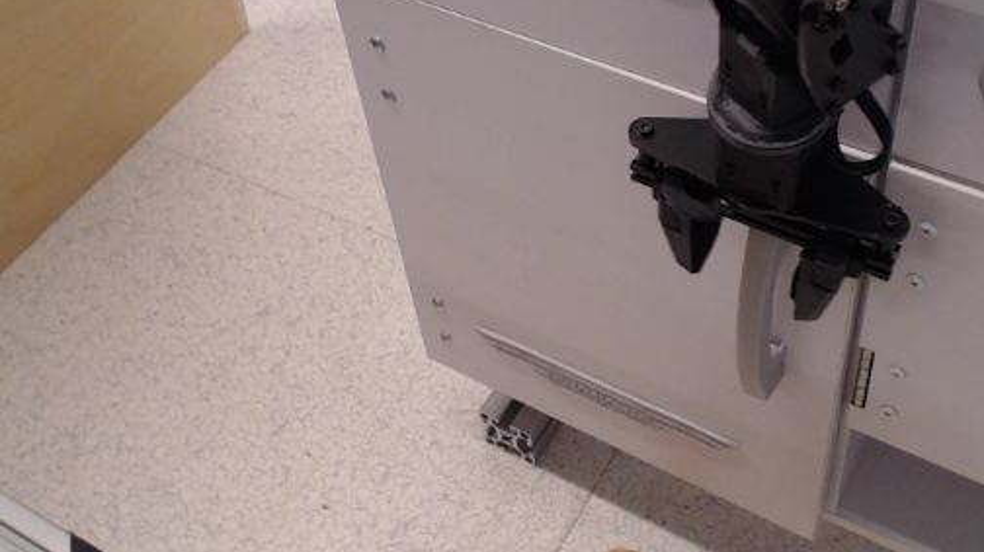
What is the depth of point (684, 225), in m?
0.435
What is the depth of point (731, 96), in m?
0.372
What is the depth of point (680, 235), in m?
0.442
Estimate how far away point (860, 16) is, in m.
0.325
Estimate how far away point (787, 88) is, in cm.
34.4
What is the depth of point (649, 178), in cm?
44.0
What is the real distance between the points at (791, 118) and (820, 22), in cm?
5.2
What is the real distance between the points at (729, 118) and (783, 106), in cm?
2.4
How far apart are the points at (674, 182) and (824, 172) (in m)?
0.054
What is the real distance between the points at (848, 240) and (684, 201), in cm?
6.0
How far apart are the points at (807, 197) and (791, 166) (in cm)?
3.0
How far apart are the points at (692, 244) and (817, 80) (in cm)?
12.6
